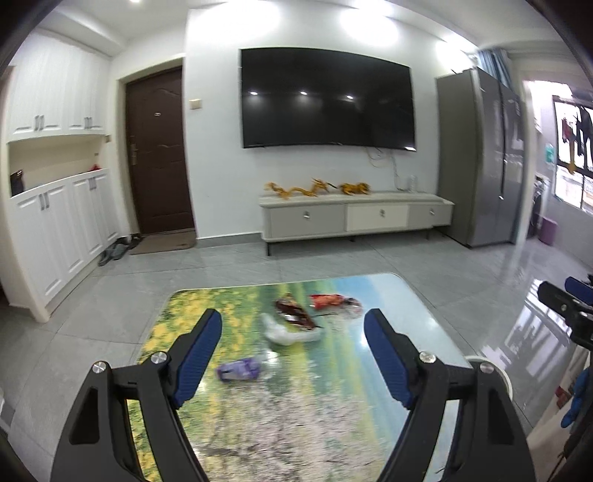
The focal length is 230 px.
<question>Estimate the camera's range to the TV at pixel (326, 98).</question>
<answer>1515 mm</answer>
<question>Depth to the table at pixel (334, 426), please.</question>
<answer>224 mm</answer>
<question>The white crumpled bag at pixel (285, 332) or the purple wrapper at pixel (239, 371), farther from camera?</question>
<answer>The white crumpled bag</answer>
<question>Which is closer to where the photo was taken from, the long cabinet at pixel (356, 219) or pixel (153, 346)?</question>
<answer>Pixel (153, 346)</answer>
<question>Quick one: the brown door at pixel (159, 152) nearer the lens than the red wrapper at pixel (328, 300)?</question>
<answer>No</answer>
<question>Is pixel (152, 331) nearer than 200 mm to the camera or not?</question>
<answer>No</answer>
